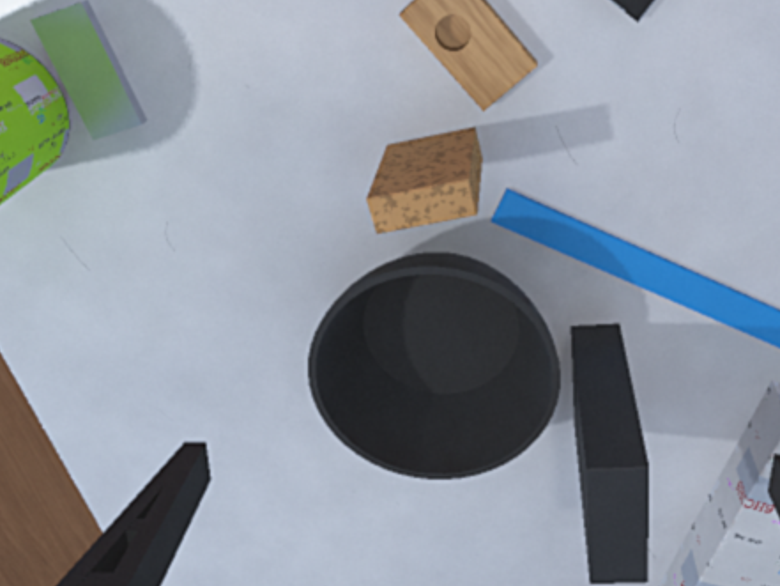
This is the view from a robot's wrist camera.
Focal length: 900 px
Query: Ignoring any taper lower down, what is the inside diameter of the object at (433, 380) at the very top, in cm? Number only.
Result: 12.2
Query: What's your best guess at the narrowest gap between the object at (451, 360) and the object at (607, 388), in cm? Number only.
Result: 0.8
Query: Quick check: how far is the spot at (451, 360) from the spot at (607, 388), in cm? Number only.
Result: 10.5
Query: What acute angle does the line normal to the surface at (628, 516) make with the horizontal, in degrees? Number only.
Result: 90
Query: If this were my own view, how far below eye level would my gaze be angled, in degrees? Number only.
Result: 61
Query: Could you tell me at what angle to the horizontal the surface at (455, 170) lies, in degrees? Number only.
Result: 90
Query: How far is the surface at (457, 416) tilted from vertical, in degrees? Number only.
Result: 23
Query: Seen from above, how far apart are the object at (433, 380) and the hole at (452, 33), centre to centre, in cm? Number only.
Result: 16.5
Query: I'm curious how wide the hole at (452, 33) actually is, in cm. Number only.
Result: 1.7
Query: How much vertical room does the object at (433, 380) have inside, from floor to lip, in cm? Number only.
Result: 5.2
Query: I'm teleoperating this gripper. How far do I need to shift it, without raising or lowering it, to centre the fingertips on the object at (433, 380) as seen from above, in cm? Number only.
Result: 16.1
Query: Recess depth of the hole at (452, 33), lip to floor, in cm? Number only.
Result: 0.9
